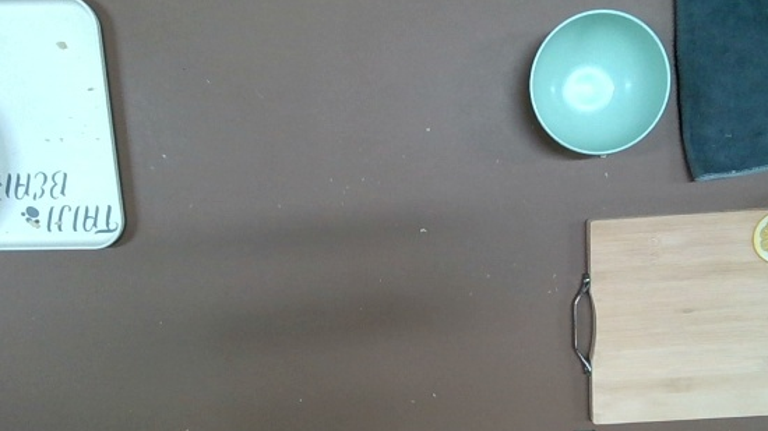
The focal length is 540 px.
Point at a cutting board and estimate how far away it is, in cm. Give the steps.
Pixel: (703, 325)
Opposite edges: (735, 212), (746, 414)
Apparent span = √((746 − 735)² + (414 − 212)²) = 202 px
Real span ≈ 23.5 cm
Distance = focal length × real span / apparent span = 540 × 23.5 / 202 = 62.8 cm
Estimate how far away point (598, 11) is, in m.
0.509
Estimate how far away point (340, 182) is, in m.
0.584
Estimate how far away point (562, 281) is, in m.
0.600
